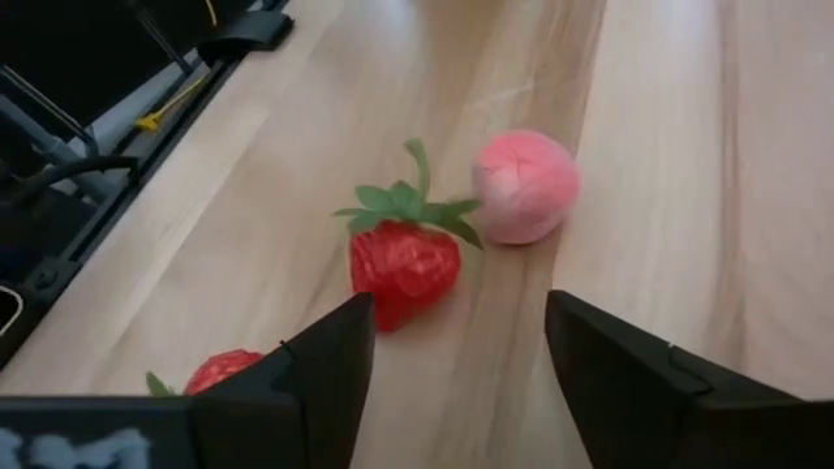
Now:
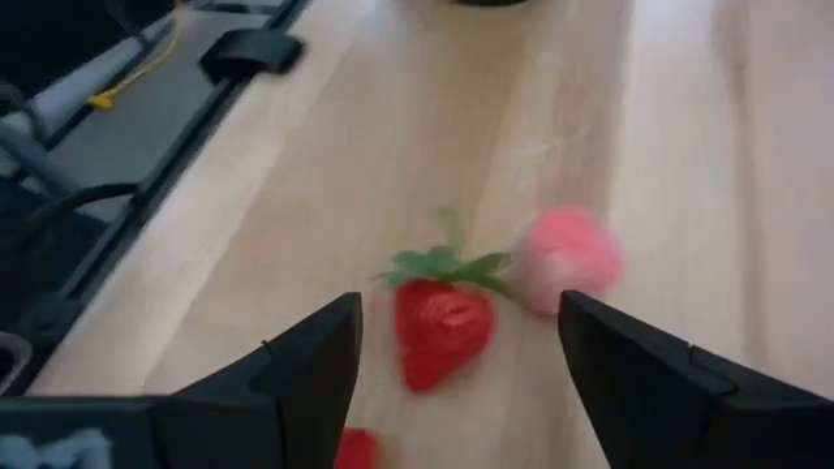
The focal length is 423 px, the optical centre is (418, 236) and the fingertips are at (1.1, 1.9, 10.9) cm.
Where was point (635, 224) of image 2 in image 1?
[605, 158]
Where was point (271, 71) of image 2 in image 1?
[262, 49]
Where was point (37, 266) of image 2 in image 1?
[38, 227]
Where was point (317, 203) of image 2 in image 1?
[293, 161]
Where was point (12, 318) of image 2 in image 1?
[14, 274]
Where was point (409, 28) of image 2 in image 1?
out of view
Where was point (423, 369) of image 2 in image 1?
[388, 312]
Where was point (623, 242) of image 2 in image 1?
[590, 173]
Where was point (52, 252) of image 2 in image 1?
[54, 215]
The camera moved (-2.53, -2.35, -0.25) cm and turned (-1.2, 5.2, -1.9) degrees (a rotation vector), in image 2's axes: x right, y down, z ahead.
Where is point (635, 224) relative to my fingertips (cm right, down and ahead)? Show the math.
Same point in image 1: (605, 158)
Lens distortion: small
Corrected for the turn = (605, 158) rotated by (1.2, -5.2, 1.9) degrees = (564, 157)
Shift in x = 564 − 635 = -71 px
Pixels from centre = 564 − 418 = 146 px
Depth = (focal length × move right − pixels from centre × move ahead) ÷ shift = (423 × (-2.53) − 146 × (-0.25)) ÷ (-71) = (-1070.19 − (-36.5)) ÷ (-71) = -1033.69 ÷ (-71) = 14.6 cm
Right of the camera = (x − centre x) × depth ÷ focal length = (635 − 418) × 14.6 ÷ 423 = 7.5 cm
Down from the camera = (y − centre y) × depth ÷ focal length = (224 − 236) × 14.6 ÷ 423 = -0.4 cm
From the fingertips = (right, down, depth) − fingertips = (7.5, -0.4, 14.6) − (1.1, 1.9, 10.9) = (6.4, -2.3, 3.7) cm
Would the fingertips close on that exact spot? no
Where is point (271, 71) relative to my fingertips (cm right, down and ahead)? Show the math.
Same point in image 1: (262, 49)
Lens distortion: small
Corrected for the turn = (262, 49) rotated by (1.2, -5.2, 1.9) degrees = (222, 25)
Shift in x = 222 − 271 = -49 px
Pixels from centre = 222 − 418 = -196 px
Depth = (focal length × move right − pixels from centre × move ahead) ÷ shift = (423 × (-2.53) − (-196) × (-0.25)) ÷ (-49) = (-1070.19 − 49) ÷ (-49) = -1119.19 ÷ (-49) = 22.8 cm
Right of the camera ≈ -8.0 cm
Down from the camera ≈ -9.1 cm
From the fingertips = (right, down, depth) − fingertips = (-8.0, -9.1, 22.8) − (1.1, 1.9, 10.9) = (-9.1, -11.0, 11.9) cm
Would the fingertips close on that exact spot? no
